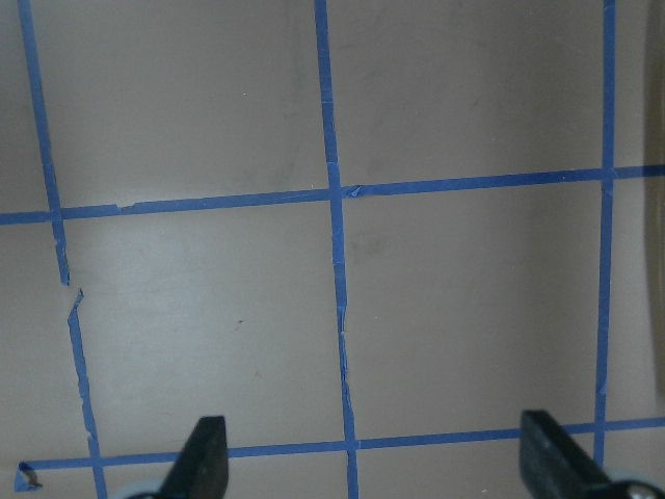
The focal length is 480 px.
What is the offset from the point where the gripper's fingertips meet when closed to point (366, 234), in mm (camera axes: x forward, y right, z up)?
(267, 14, 71)

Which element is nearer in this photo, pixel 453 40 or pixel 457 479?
pixel 453 40

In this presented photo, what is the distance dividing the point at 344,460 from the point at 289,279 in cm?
18.7

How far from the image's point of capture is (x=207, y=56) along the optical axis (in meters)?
0.398

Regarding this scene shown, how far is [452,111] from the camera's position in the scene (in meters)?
0.408

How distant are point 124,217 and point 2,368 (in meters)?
0.187

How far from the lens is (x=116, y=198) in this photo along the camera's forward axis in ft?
1.370

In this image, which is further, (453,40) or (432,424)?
(432,424)

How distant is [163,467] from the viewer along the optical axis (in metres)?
0.464

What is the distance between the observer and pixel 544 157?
1.364 ft

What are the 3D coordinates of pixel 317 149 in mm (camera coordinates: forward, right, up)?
(413, -18, 83)

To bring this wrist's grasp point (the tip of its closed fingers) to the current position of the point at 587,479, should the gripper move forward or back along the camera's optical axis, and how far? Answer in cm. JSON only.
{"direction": "back", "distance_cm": 5.0}

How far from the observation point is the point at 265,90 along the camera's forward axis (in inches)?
15.91

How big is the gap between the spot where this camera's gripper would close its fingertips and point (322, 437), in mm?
326

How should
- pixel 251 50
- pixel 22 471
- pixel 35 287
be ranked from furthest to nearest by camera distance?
pixel 22 471
pixel 35 287
pixel 251 50

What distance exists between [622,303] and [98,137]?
0.488 m

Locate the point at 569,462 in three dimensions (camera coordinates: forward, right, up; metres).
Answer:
(0.115, 0.056, -0.052)

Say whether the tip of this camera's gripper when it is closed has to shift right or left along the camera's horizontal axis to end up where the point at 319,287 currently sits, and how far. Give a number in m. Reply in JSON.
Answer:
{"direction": "left", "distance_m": 0.028}

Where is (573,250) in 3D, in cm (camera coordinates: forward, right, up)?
(43.0, 21.0, -0.3)

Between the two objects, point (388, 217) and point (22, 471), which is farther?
point (22, 471)

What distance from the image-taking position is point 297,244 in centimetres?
42.7

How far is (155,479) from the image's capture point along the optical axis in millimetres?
467

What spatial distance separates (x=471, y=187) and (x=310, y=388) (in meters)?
0.235

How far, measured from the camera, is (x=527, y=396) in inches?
17.90

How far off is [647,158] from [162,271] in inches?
17.26

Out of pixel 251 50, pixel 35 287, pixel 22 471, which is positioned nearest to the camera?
pixel 251 50

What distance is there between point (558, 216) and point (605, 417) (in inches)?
7.98
